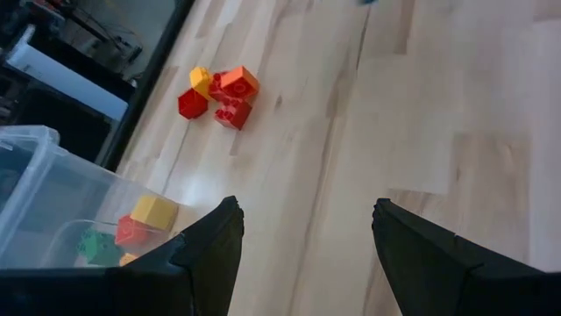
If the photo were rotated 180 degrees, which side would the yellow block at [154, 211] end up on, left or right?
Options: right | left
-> right
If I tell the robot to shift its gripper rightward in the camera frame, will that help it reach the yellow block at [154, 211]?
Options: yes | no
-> no
